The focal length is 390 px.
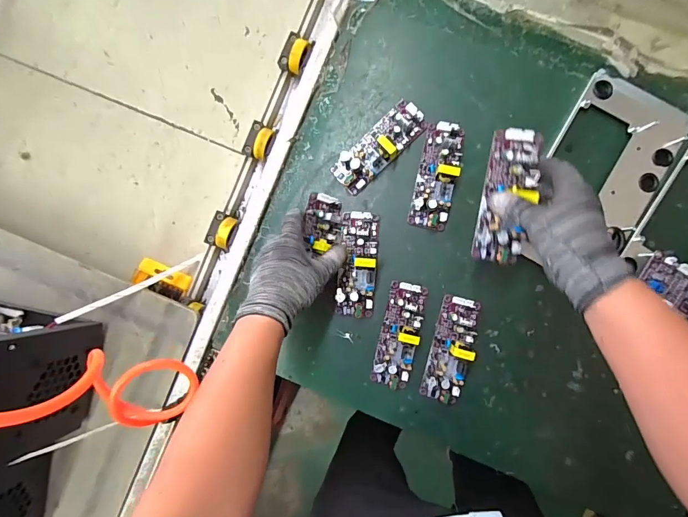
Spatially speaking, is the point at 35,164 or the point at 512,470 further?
the point at 35,164

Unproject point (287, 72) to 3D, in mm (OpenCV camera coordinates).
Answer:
(-86, -285, 610)

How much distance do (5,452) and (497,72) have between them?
0.76 m

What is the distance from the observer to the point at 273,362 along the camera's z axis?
39.5 centimetres

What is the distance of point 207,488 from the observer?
1.054 feet

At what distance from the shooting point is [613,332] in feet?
1.07

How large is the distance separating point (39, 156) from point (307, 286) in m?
0.56

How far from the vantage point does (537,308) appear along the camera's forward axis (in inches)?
20.94

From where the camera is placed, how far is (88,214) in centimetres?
66.7

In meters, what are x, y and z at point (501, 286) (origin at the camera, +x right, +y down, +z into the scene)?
(0.220, 0.039, 0.534)

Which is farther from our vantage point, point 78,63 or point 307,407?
point 307,407

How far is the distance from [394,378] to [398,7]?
0.52 metres

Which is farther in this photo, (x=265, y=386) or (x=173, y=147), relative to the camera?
(x=173, y=147)

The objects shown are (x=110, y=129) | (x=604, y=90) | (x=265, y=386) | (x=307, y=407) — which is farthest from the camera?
(x=307, y=407)

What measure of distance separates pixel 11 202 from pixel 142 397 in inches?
16.02

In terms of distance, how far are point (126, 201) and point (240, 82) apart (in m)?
0.27

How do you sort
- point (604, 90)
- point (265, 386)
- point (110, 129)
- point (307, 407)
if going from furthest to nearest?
point (307, 407) > point (110, 129) > point (604, 90) > point (265, 386)

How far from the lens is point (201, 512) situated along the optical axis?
0.31 metres

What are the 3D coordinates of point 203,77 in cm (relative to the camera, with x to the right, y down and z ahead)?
(-23.0, -29.6, 65.7)

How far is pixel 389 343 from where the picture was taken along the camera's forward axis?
21.14 inches

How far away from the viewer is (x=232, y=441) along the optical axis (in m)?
0.34

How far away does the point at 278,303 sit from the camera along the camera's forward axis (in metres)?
0.41

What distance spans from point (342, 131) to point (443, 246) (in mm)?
216
